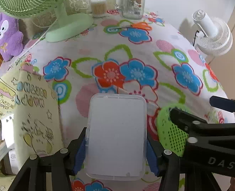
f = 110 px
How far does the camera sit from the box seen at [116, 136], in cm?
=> 9.3 cm
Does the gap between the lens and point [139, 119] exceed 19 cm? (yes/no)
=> no
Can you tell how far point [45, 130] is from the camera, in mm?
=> 101 mm
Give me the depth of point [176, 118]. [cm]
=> 10.8 cm
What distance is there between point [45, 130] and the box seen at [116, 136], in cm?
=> 8.2 cm
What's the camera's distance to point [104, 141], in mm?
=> 91 mm
